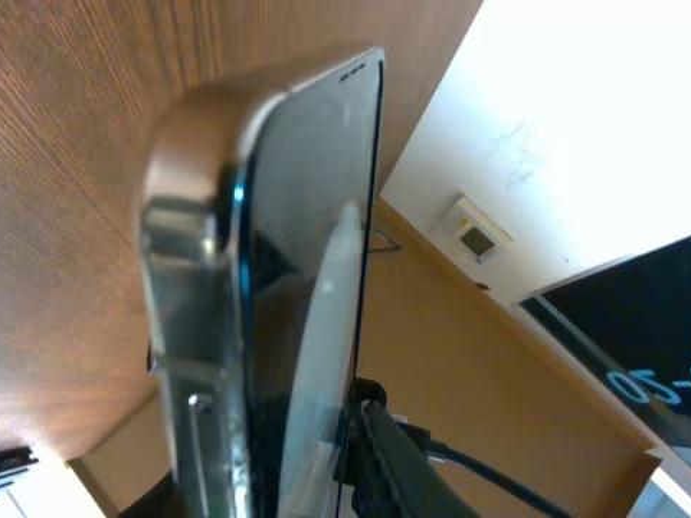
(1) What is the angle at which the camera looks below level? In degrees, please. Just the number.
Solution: 6
